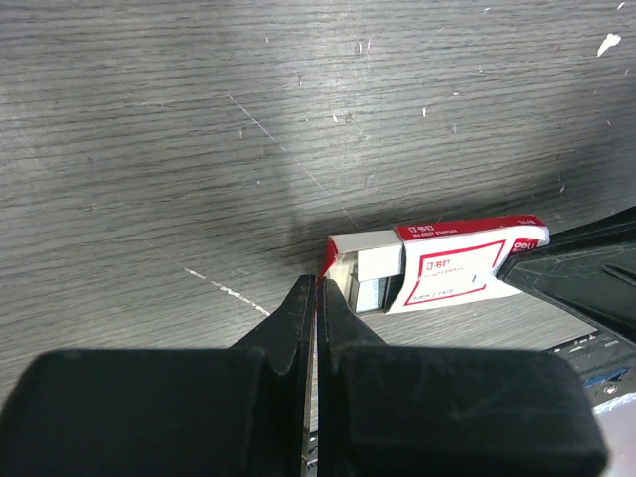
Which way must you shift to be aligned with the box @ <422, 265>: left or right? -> right
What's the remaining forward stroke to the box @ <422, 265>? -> 0.5 centimetres or so.
